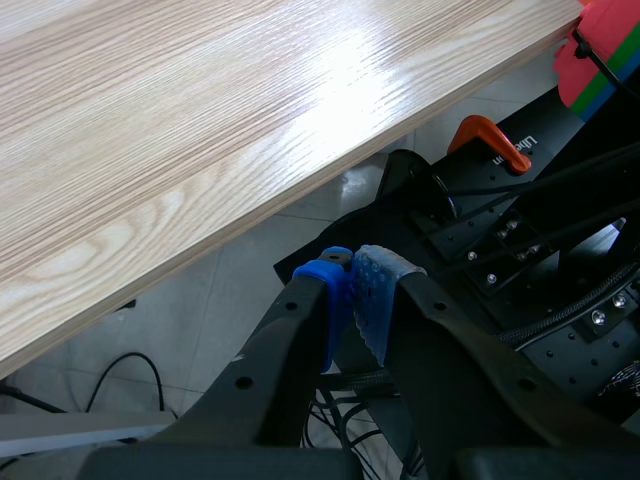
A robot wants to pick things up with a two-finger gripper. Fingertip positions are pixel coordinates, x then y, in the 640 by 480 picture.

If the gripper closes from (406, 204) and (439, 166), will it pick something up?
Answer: Yes

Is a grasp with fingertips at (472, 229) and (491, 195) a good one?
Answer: No

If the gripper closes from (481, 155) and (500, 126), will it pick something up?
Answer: Yes

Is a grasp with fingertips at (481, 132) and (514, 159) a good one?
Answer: No

